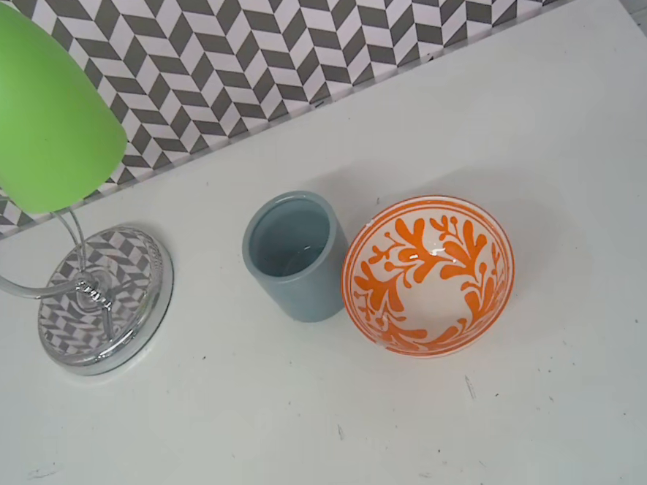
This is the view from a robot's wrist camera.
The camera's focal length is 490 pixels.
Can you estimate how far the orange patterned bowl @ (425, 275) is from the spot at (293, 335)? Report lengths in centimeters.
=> 11.3 centimeters
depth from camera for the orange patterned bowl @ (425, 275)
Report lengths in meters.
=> 0.361 meters
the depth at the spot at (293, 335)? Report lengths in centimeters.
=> 39.3 centimeters
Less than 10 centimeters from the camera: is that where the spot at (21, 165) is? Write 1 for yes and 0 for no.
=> 0
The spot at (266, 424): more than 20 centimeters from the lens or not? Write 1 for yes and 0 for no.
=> 1
